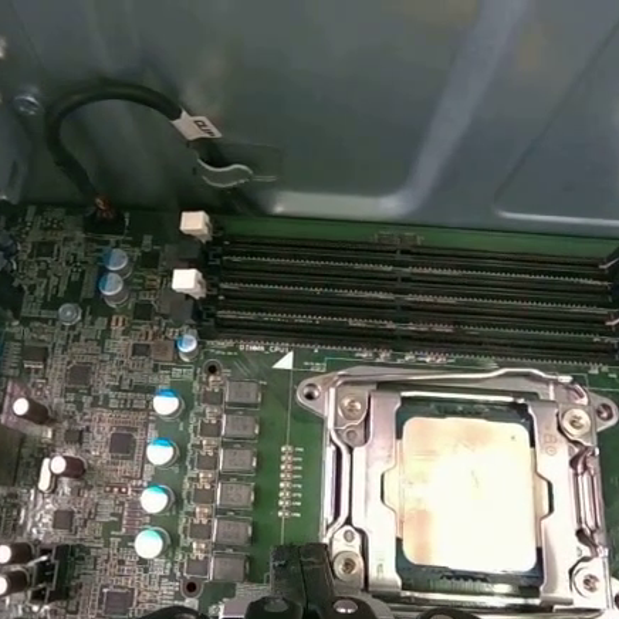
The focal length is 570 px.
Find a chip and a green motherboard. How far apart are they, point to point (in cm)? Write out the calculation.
Chip: pixel (230, 531), depth: about 16.2 cm
Green motherboard: pixel (98, 368), depth: about 18.3 cm
Offset across the image: about 6.4 cm
Depth offset = 18.3 - 16.2 = 2.1 cm
Total distance = sqrt(offset across the image^2 + depth offset^2) = sqrt(6.4^2 + 2.1^2) = 6.7 cm
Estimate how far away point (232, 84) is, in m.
0.15
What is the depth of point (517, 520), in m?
0.16
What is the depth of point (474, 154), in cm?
16.2
